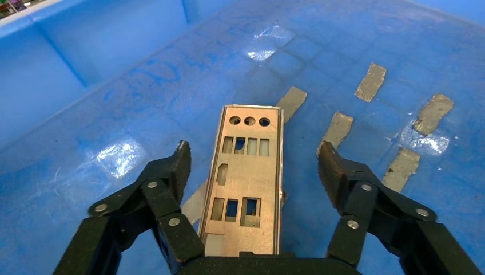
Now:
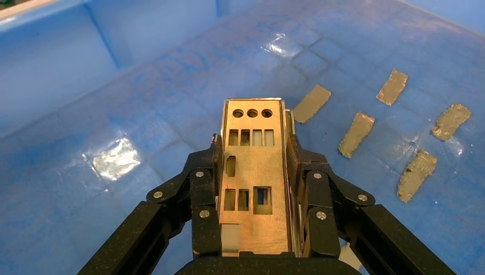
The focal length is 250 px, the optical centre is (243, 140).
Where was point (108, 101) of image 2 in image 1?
[75, 123]
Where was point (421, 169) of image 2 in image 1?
[404, 168]
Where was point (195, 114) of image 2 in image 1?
[166, 128]
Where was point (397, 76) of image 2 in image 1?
[376, 70]
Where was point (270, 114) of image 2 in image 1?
moved
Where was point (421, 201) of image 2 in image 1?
hidden
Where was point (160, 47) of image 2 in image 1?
[128, 61]
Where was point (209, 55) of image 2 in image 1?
[180, 65]
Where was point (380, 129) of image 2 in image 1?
[359, 128]
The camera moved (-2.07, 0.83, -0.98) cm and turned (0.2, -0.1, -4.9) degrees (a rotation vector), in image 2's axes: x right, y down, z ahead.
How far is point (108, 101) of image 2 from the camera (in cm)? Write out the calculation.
Same point in image 1: (75, 123)
Lens distortion: small
With the camera's turn undone = (75, 123) rotated by (-0.2, 0.1, 4.9) degrees = (78, 110)
Disparity in x = 78 - 108 = -30 px
Pixels from centre = 78 - 243 = -165 px
Depth = (focal length * move right - pixels from centre * move ahead) / disparity = (250 * (-2.07) - (-165) * (-0.98)) / (-30) = (-517.5 - 161.7) / (-30) = -679.2 / (-30) = 22.6 cm
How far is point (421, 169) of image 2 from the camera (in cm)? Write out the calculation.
Same point in image 1: (404, 168)
Lens distortion: small
With the camera's turn undone = (404, 168) rotated by (-0.2, 0.1, 4.9) degrees = (402, 183)
Disparity in x = 402 - 421 = -19 px
Pixels from centre = 402 - 243 = 159 px
Depth = (focal length * move right - pixels from centre * move ahead) / disparity = (250 * (-2.07) - 159 * (-0.98)) / (-19) = (-517.5 - (-155.82)) / (-19) = -361.68 / (-19) = 19.0 cm
